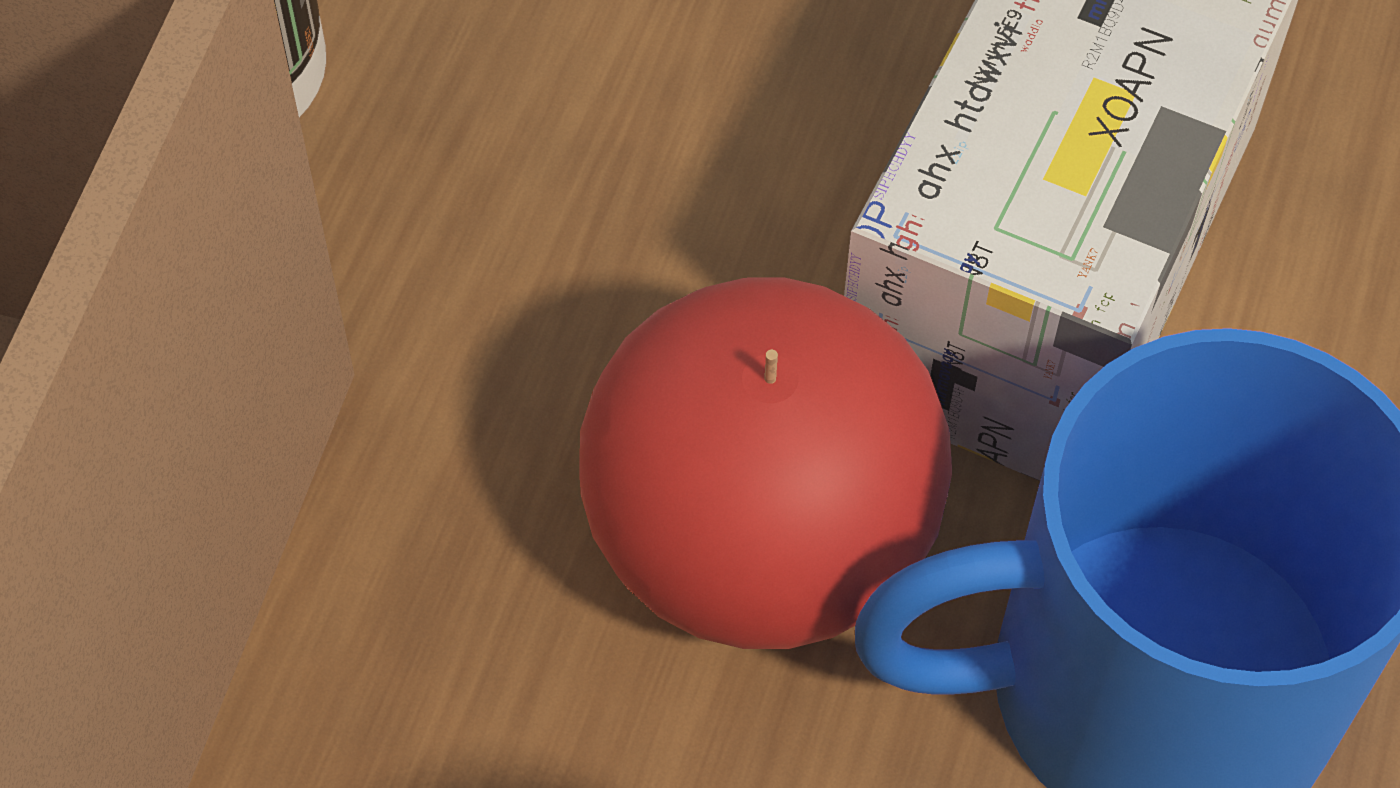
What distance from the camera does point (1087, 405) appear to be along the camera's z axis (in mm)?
544

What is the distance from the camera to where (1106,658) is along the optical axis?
20.84 inches

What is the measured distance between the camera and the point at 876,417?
1.851 feet

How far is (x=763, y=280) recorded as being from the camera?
589 mm

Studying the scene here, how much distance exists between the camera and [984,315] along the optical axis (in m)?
0.587

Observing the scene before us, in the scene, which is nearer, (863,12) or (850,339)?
(850,339)

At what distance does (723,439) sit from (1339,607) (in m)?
0.151

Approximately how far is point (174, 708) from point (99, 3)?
0.155 meters

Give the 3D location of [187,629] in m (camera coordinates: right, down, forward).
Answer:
(-0.110, 0.051, 0.567)

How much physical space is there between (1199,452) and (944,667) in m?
0.076

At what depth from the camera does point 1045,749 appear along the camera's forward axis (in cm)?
58.6

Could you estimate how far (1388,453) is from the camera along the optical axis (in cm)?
54.8

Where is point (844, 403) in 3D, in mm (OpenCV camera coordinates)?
(31, 2, 562)

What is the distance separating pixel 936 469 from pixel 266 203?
15.5cm

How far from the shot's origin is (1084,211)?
0.585 meters

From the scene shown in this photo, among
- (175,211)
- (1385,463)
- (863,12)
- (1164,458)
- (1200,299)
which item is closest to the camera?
(175,211)

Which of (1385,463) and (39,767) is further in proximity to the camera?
(1385,463)
